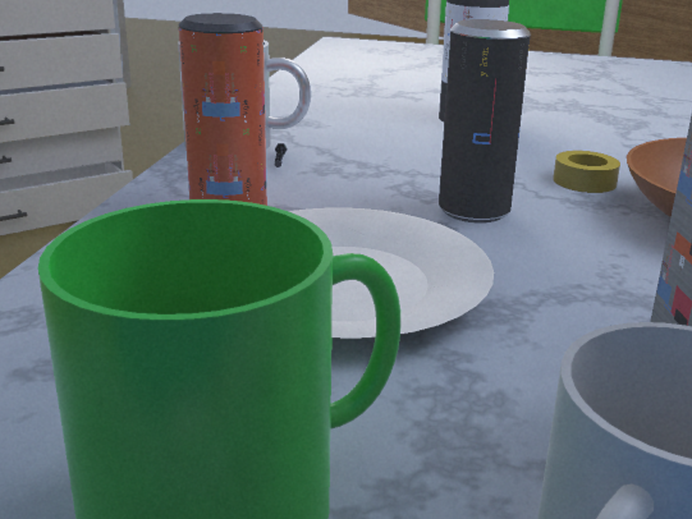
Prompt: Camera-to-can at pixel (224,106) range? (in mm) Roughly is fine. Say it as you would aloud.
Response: five hundred eighteen millimetres

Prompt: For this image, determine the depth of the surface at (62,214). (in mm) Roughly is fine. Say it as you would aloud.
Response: two thousand one hundred thirty-three millimetres

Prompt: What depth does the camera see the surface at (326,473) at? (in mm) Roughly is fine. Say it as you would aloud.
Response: two hundred ninety millimetres

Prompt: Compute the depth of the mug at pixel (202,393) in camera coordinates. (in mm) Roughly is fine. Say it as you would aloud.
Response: two hundred thirty-three millimetres

